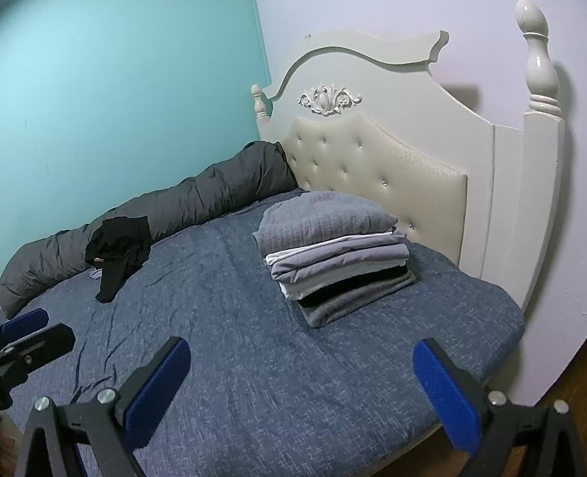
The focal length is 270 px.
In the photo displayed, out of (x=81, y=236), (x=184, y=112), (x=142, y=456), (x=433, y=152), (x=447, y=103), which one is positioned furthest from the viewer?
(x=184, y=112)

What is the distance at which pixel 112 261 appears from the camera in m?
0.953

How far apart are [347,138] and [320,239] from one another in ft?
1.465

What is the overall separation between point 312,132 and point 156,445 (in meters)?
1.012

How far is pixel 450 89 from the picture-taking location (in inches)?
18.38

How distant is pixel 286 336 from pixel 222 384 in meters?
0.159

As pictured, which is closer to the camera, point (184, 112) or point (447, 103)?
point (447, 103)

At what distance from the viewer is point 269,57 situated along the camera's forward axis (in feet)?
4.036

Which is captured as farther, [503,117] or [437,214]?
[437,214]

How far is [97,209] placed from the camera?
1.212m

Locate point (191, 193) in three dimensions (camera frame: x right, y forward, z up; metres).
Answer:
(-0.467, 1.154, 0.210)

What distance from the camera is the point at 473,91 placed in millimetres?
415

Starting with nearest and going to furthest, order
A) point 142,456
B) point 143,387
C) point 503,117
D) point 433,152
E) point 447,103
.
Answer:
point 143,387
point 142,456
point 503,117
point 447,103
point 433,152

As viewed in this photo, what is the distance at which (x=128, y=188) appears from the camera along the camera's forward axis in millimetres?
1262

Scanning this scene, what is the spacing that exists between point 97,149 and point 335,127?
49.48 inches

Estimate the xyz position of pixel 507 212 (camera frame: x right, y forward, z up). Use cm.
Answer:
(41.9, 40.1, 6.4)

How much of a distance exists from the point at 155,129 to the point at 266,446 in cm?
147.4

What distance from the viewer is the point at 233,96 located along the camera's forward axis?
1320mm

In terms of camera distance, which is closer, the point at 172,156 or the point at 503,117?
the point at 503,117

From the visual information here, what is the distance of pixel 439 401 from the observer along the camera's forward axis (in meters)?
0.085

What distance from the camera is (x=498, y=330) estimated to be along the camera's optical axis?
35.4 cm

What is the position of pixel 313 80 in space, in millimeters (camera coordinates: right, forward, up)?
(63, 808, 550)

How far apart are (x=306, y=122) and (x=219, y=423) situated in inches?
37.74
